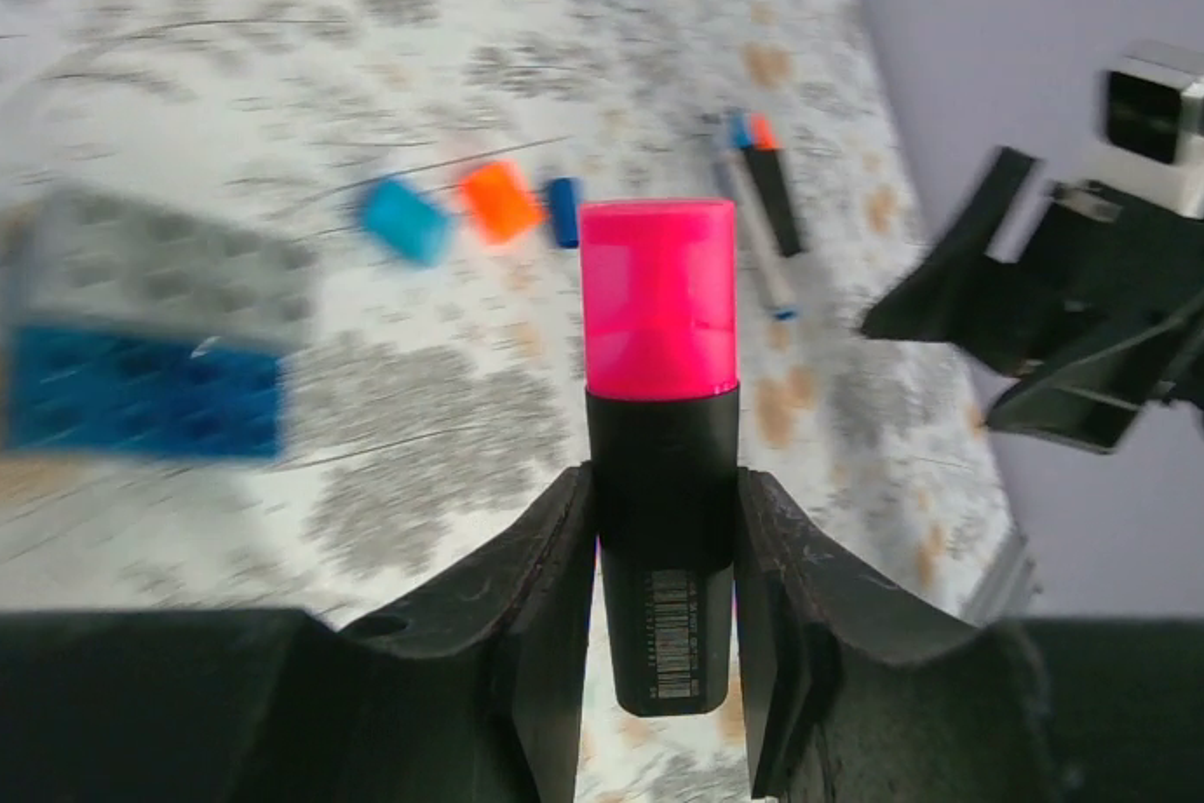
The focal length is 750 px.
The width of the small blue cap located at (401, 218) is 2.4 cm.
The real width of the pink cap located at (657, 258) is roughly 2.6 cm.
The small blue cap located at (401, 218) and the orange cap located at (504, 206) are 5.4 cm apart.
